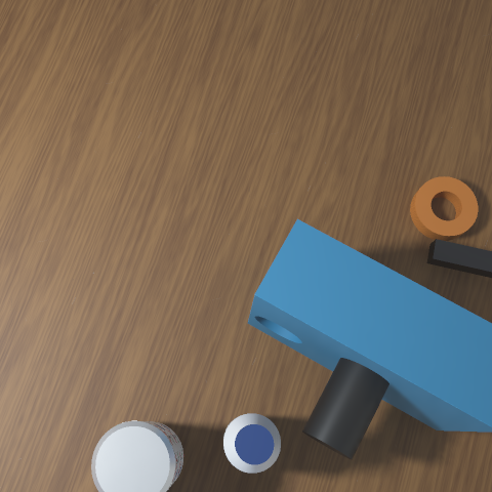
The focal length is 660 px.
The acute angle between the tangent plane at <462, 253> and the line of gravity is 90°.
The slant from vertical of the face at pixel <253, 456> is 90°.
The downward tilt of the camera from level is 75°.
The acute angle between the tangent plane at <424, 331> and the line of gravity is 90°.
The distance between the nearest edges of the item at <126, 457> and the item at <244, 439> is 1.5 in.
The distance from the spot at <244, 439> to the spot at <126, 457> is 3.7 in.
